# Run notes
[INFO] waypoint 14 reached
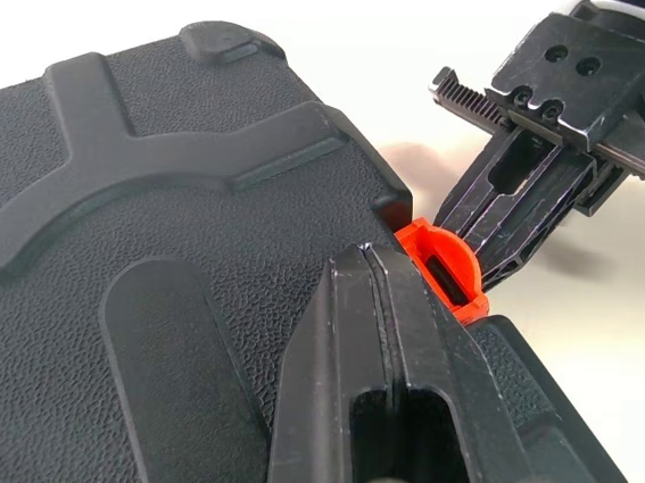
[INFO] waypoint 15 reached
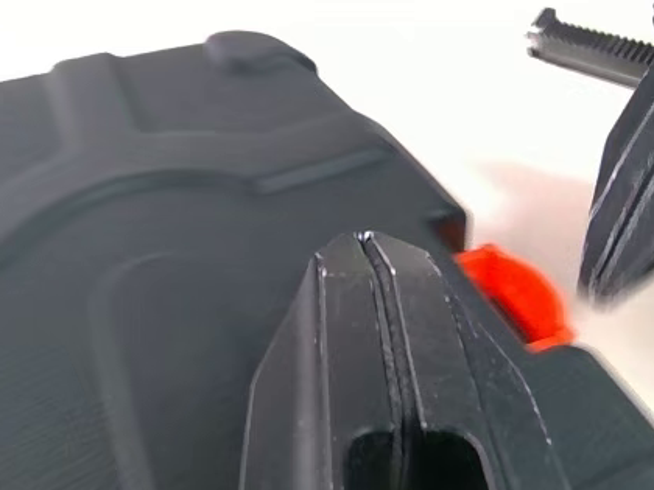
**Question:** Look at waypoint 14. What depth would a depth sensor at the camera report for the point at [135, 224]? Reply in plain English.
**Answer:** By my estimate, the point at [135, 224] is 11 centimeters from the camera.

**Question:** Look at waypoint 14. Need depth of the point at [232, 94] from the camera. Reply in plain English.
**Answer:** The point at [232, 94] sits 13 centimeters from the camera.

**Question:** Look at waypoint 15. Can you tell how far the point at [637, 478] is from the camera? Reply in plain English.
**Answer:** The z-distance from the camera to the point at [637, 478] is 10 centimeters.

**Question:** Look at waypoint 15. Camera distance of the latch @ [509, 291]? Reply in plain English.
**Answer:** The camera sees the latch @ [509, 291] at a depth of 13 centimeters.

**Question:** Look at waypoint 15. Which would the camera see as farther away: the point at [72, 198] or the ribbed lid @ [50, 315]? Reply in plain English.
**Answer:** Seen from the camera, of the point at [72, 198] and the ribbed lid @ [50, 315] the further one is the point at [72, 198].

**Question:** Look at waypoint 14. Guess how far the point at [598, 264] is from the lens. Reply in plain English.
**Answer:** The point at [598, 264] is at a depth of 16 centimeters.

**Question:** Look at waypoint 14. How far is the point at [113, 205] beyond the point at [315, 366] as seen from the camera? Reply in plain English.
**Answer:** The depth of the point at [113, 205] exceeds that of the point at [315, 366] by 5 centimeters.

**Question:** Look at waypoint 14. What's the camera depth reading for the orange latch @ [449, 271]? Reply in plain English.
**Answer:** The z-distance from the camera to the orange latch @ [449, 271] is 12 centimeters.

